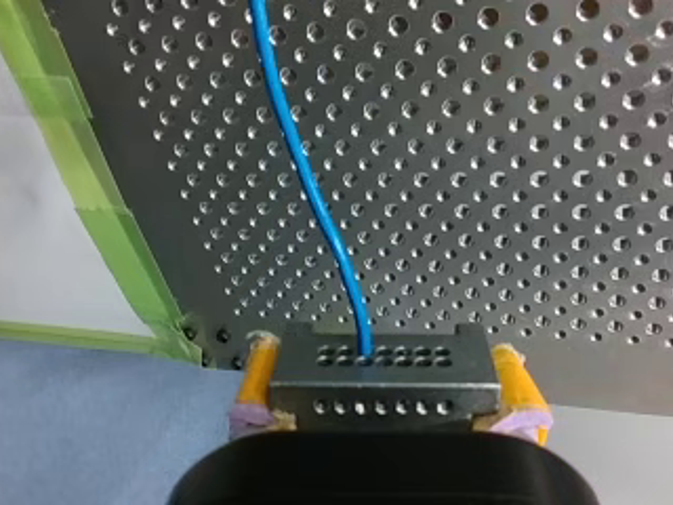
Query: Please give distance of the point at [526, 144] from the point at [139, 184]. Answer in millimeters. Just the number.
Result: 232
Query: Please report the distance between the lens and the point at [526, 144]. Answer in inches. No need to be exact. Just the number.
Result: 12
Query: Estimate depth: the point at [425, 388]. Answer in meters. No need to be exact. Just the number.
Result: 0.11
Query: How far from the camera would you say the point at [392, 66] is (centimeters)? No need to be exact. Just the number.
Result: 29
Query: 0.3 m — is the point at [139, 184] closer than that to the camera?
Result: No.
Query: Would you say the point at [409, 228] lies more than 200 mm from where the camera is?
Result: Yes.
